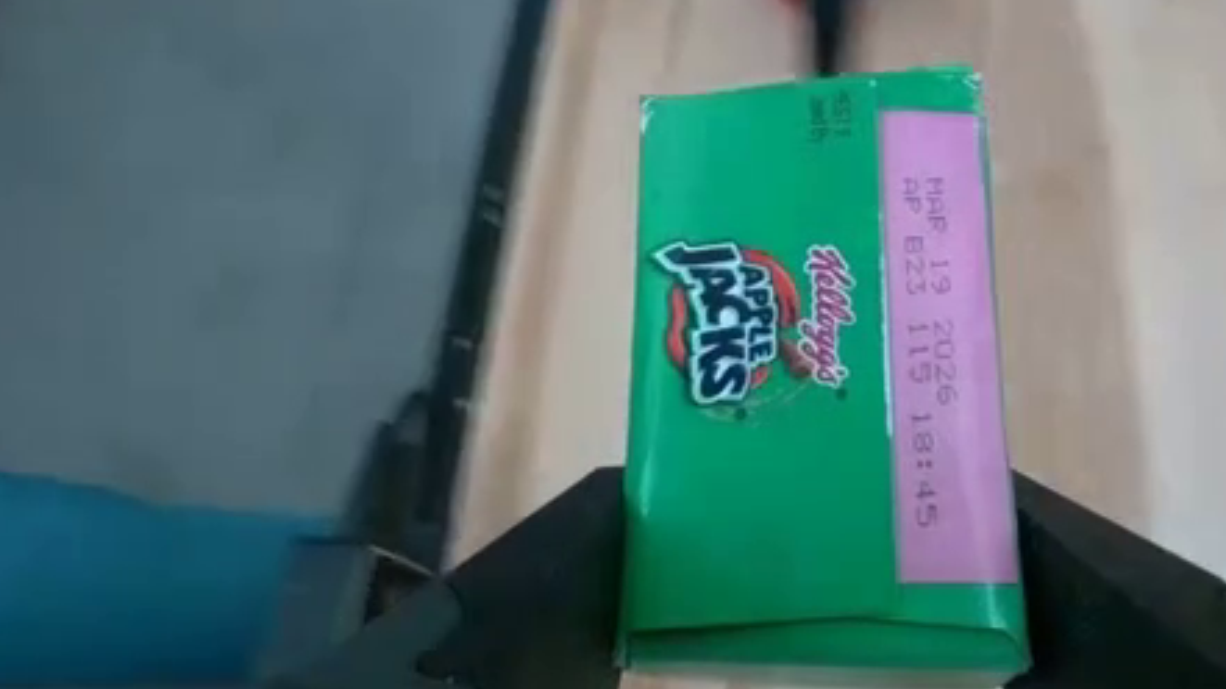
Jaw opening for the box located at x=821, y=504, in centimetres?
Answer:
around 4.0 cm
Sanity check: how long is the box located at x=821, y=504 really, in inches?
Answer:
around 2.8 in
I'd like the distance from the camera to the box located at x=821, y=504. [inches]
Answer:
around 3.7 in
